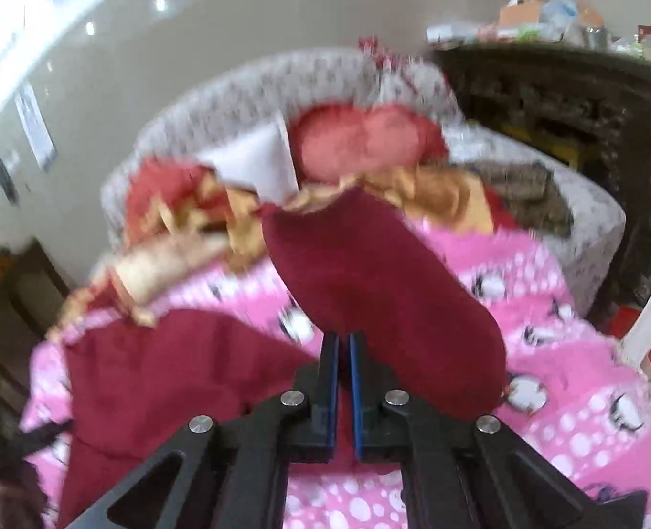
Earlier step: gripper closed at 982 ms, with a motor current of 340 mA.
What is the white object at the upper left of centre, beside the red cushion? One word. Pillow
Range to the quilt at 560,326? 10.1 inches.
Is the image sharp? No, it's rather blurry
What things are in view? Gripper, maroon cloth, pink blanket, pillows, sofa, dark carved furniture
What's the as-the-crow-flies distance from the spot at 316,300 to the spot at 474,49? 42.0 inches.
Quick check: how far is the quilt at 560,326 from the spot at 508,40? 32.2 inches.
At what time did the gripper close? The gripper closed at 982 ms.
